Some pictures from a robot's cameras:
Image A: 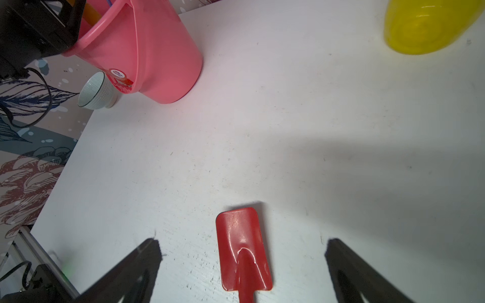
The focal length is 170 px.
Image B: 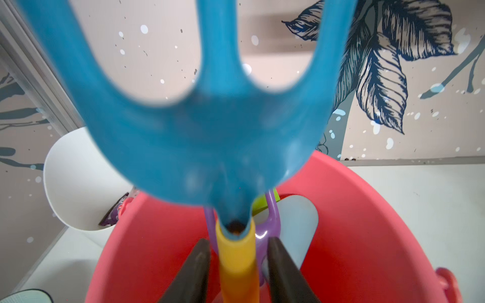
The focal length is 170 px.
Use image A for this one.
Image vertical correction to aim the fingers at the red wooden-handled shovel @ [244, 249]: down
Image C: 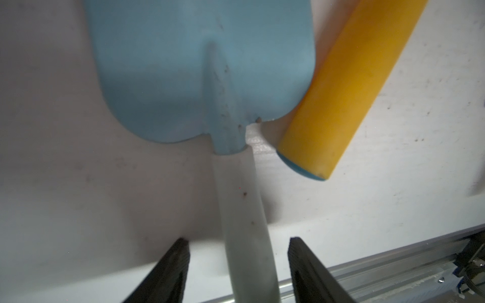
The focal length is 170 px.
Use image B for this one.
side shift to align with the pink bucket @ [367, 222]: right 9.7 cm
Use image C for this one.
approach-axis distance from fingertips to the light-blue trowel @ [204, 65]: 0.7 cm
